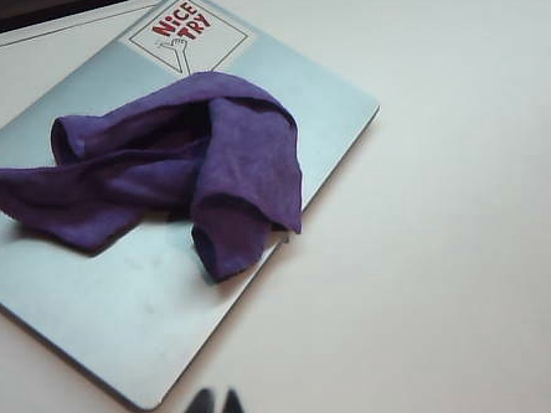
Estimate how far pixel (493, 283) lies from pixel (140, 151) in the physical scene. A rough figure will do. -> 30 cm
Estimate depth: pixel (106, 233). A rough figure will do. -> 39 cm
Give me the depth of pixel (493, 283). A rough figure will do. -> 46 cm
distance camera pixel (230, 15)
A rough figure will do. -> 53 cm
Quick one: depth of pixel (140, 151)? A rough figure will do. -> 39 cm
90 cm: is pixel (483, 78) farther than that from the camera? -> no
